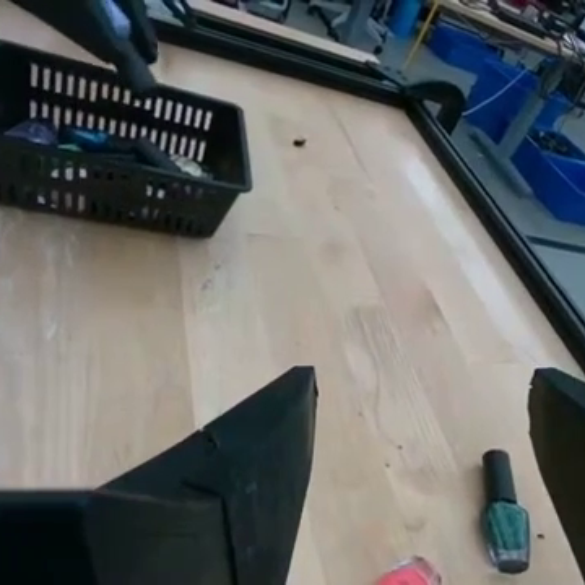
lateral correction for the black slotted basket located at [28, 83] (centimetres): left: 22.8
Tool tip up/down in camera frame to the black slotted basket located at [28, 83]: up
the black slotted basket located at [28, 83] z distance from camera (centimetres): 33.0
